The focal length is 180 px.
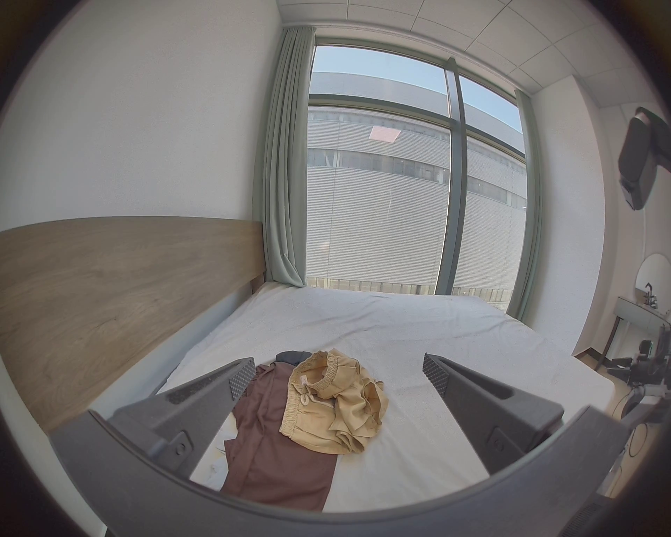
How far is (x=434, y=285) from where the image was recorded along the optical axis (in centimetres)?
162.5

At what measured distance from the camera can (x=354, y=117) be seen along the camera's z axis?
1.310m

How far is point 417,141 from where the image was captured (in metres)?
1.361

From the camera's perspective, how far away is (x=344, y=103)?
1.241m

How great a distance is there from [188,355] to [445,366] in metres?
0.764

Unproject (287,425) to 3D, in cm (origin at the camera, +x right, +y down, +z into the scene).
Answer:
(-10.4, 33.8, 30.9)

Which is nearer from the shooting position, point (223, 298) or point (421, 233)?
point (223, 298)

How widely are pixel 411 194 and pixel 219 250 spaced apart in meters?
1.513

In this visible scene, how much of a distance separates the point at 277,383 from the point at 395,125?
77.66 inches

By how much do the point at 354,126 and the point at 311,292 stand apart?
4.759 feet

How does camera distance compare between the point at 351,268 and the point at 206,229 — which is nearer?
the point at 206,229

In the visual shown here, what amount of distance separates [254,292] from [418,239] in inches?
56.53

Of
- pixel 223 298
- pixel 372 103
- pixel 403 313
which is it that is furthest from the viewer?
pixel 372 103

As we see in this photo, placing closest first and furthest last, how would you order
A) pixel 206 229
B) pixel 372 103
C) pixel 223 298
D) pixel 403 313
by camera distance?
pixel 206 229
pixel 223 298
pixel 403 313
pixel 372 103

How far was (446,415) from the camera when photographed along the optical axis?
0.383 m

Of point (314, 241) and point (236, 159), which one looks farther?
point (314, 241)

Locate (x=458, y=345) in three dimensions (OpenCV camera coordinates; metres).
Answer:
(0.599, 0.370, 0.734)

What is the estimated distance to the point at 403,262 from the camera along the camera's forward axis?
5.158 ft

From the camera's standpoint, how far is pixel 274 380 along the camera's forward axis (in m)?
0.440

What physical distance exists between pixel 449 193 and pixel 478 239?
52.4 centimetres

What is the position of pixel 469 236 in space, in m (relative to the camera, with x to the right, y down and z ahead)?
(1.260, -0.304, 1.448)

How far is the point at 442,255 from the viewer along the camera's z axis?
1.569m

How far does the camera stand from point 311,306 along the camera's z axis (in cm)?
106.4
